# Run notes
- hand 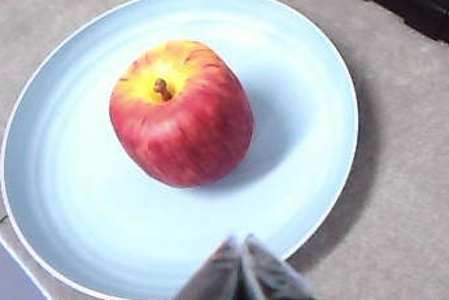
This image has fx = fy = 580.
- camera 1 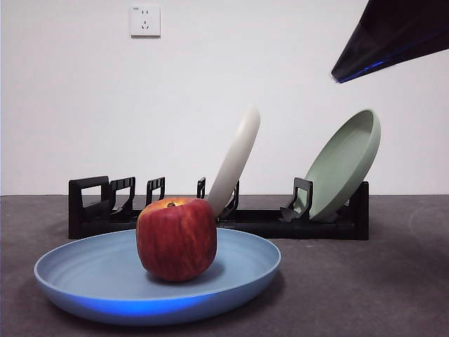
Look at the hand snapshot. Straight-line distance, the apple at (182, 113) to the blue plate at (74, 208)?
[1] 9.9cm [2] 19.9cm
1
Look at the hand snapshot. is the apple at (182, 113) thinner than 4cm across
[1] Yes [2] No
2
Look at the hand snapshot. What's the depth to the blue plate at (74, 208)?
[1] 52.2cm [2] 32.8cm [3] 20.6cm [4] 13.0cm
2
